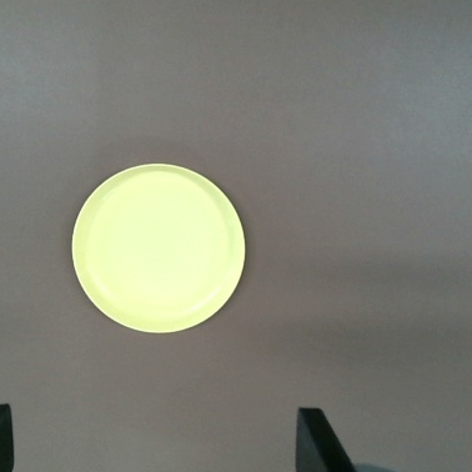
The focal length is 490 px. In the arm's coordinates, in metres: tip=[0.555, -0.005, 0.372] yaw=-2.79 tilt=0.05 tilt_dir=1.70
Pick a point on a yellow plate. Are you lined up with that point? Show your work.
Yellow plate: at (159, 235)
Where the gripper would land: (182, 243)
Error right in the picture ≈ -0.024 m
Error up in the picture ≈ 0.009 m
Picture right, in the arm's axes = (cos(yaw), sin(yaw)) = (cos(-2.79), sin(-2.79)) = (-0.939, -0.344)
Picture up, in the arm's axes = (-sin(yaw), cos(yaw)) = (0.344, -0.939)
Move = error right * picture right + error up * picture up = -0.024 * (-0.939, -0.344) + 0.009 * (0.344, -0.939) = (0.026, 0.000) m
Goal = tip + move = (0.555, -0.005) + (0.026, 0.000) = (0.581, -0.005) m
Length of the move = sqrt(0.026^2 + 0.000^2) = 0.026 m
Lined up (within 0.02 m)? 0.026 >= 0.02, so no
